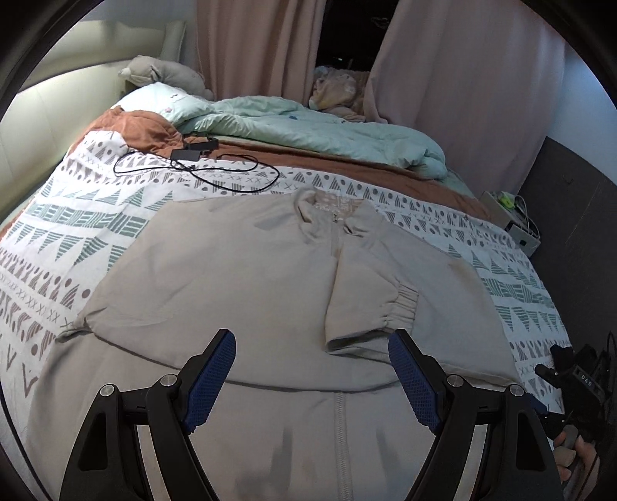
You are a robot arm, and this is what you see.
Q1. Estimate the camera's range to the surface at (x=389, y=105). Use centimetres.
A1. 104.6 centimetres

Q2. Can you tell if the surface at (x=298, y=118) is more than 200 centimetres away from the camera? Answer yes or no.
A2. no

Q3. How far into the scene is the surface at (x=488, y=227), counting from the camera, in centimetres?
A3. 65.6 centimetres

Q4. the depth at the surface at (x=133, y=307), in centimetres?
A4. 22.8 centimetres

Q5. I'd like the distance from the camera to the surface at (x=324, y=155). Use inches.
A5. 28.7 inches

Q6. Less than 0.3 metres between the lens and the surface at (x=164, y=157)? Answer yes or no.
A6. no

